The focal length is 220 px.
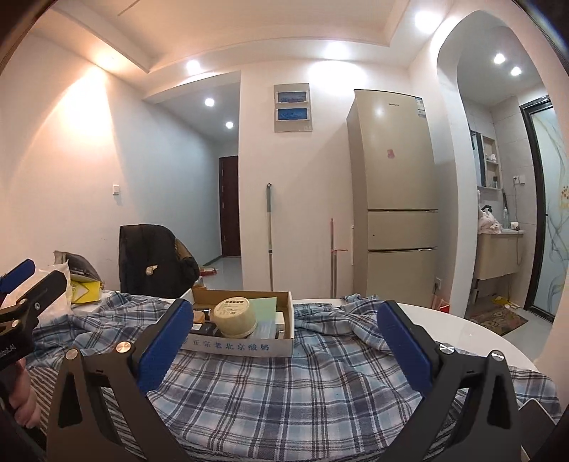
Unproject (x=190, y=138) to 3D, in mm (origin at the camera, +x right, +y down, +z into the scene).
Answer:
(-1542, -1637, 3118)

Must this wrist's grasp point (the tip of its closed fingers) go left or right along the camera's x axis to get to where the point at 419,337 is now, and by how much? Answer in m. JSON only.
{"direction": "right", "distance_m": 0.054}

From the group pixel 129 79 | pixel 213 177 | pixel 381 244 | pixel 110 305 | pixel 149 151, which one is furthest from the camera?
pixel 213 177

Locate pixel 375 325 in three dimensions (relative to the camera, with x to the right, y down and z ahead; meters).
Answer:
(0.160, 0.153, 0.336)

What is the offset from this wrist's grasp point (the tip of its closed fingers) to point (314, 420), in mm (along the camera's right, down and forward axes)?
(33, 166, 47)

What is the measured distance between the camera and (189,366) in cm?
27.1

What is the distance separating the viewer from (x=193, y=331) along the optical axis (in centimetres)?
30.8

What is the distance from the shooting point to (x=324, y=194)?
5.634ft

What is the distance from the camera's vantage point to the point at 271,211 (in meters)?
1.767

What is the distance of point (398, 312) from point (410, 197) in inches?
52.99

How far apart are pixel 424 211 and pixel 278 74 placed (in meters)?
1.716

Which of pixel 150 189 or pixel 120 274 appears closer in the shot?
pixel 120 274

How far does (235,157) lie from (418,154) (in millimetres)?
3888

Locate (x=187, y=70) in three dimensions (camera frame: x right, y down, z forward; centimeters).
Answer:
(-97.4, -170.1, 157.7)

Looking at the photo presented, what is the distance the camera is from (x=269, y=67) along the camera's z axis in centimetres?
163.0

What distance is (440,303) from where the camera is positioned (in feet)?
4.288

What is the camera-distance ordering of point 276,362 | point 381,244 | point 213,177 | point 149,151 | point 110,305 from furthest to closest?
point 213,177
point 149,151
point 381,244
point 110,305
point 276,362

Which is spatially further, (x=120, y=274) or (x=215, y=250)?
(x=215, y=250)

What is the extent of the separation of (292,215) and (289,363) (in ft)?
4.977

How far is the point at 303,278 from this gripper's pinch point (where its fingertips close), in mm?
1696

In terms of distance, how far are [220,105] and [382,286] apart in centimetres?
287.7

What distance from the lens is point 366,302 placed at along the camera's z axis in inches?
16.51

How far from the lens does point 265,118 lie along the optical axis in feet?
5.563

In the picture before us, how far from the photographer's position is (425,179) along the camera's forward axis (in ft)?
3.770

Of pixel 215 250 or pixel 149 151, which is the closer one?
pixel 149 151

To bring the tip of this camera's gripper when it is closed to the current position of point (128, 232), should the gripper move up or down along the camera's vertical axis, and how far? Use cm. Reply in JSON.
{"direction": "up", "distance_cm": 7.5}

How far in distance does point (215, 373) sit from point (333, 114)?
6.335 feet
